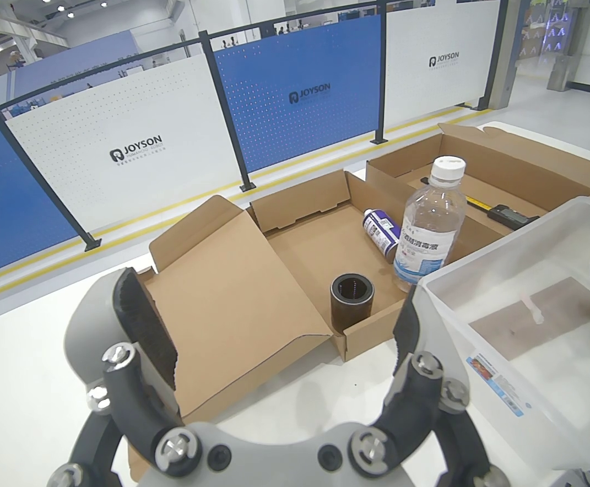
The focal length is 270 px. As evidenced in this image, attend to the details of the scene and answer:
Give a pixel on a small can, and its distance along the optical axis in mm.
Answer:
(382, 230), 435 mm

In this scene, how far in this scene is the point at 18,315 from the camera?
45.0cm

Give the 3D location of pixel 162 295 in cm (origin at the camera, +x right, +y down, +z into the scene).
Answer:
(-22.5, 8.8, 42.6)

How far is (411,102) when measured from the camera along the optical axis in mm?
2874

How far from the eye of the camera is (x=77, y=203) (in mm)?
2019

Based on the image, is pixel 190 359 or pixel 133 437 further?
pixel 190 359

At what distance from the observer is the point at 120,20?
9.177 ft

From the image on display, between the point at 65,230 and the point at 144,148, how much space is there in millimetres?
987

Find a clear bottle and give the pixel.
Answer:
[431, 223]

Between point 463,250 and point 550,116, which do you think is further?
point 550,116

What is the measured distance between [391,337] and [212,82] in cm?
229.4

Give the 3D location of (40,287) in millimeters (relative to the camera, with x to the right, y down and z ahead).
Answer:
(-2020, 330, 1849)

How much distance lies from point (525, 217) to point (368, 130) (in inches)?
104.53

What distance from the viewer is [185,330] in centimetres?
35.4

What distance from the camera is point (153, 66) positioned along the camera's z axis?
1.922 metres

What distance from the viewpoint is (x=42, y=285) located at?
1.855 m

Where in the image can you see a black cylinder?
(350,300)

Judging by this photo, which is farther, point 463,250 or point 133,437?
point 463,250

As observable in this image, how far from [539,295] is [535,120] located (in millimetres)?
3416

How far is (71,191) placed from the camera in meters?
1.960
